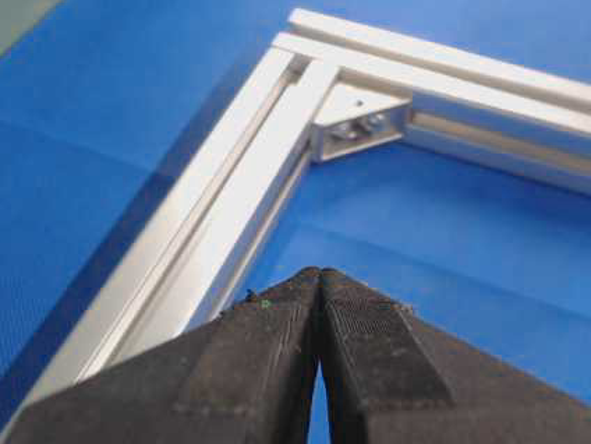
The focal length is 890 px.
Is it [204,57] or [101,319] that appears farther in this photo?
[204,57]

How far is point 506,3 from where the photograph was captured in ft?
1.346

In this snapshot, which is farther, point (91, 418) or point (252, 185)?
point (252, 185)

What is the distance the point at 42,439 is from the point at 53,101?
0.957 ft

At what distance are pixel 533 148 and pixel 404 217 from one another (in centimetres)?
5.6

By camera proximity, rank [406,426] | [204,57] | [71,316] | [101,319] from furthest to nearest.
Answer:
[204,57], [71,316], [101,319], [406,426]

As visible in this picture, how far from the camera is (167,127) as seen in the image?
1.118 feet

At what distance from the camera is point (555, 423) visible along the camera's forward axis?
73mm

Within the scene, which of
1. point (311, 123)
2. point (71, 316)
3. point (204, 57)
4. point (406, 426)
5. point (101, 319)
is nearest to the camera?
point (406, 426)

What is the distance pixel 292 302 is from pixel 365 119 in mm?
203

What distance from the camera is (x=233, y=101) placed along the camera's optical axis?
350 millimetres

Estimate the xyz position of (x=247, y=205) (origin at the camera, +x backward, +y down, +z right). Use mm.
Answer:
(-280, -5, -15)

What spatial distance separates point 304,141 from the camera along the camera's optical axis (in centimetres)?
31.6

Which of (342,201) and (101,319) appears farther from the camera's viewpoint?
(342,201)

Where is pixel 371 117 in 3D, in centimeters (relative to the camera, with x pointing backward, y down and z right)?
(-32.4, -3.8, 2.8)

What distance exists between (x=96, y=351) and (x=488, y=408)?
0.581 feet

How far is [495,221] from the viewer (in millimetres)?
315

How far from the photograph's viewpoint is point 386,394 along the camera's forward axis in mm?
82

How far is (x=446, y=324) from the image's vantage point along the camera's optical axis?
0.926ft

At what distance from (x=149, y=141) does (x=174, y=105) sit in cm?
2.2

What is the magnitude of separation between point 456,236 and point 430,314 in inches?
1.43

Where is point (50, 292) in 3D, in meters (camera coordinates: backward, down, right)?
(-0.284, 0.023, -0.078)

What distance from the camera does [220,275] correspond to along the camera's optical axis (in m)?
0.263
